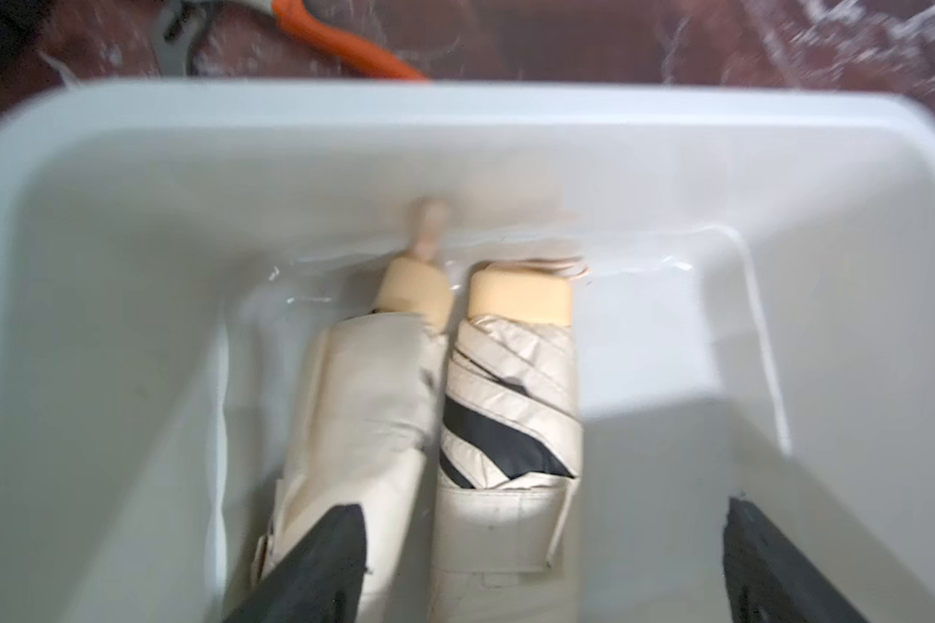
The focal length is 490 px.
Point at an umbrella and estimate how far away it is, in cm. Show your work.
Pixel: (505, 567)
Endpoints: (440, 461), (581, 464)
Size in the image = √((581 - 440)² + (464 - 461)²) = 141 px
Physical size ≈ 6.5 cm
Distance = focal length · physical size / size in the image = 490 · 6.5 / 141 = 22.6 cm
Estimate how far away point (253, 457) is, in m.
0.206
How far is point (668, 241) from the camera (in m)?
0.273
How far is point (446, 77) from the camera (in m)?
0.296
